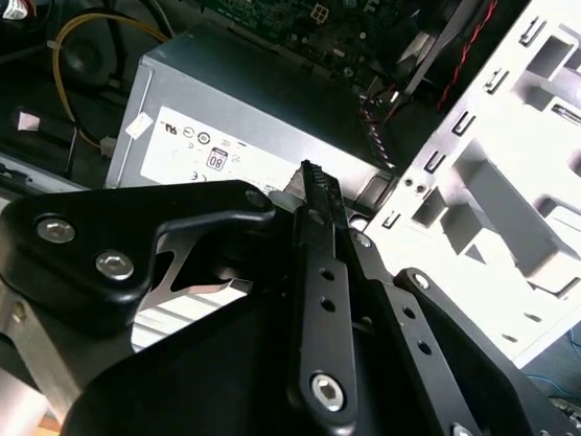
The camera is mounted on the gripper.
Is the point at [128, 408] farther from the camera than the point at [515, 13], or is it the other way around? The point at [515, 13].
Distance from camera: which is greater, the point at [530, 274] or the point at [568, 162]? The point at [568, 162].
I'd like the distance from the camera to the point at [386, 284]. 4.0 inches.
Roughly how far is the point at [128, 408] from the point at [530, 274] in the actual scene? 11.1 inches.
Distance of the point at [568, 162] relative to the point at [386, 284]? 14.3 inches.
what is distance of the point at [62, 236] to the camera 3.0 inches.
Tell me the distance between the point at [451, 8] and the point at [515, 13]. 1.5 inches.
